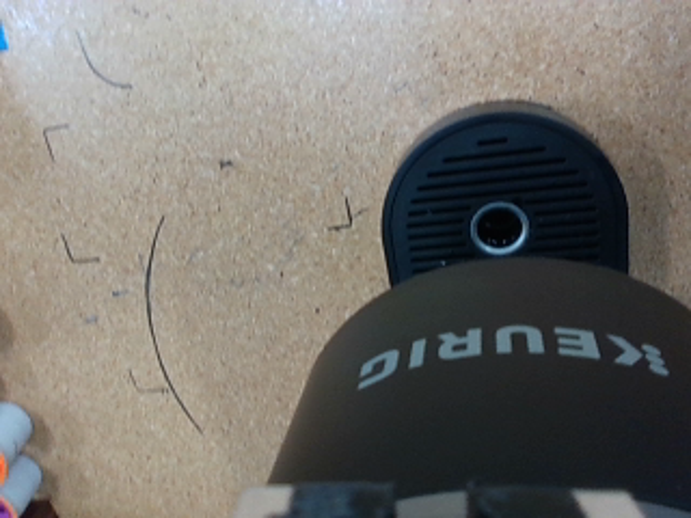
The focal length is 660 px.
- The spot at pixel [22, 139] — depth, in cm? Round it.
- 39 cm.
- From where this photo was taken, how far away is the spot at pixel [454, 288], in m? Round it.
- 0.14 m.
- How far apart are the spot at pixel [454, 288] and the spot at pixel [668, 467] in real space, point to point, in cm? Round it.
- 6 cm.
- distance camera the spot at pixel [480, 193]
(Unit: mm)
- 324 mm.
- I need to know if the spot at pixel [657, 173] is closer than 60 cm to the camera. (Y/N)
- Y.
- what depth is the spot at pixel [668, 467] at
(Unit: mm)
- 92 mm.
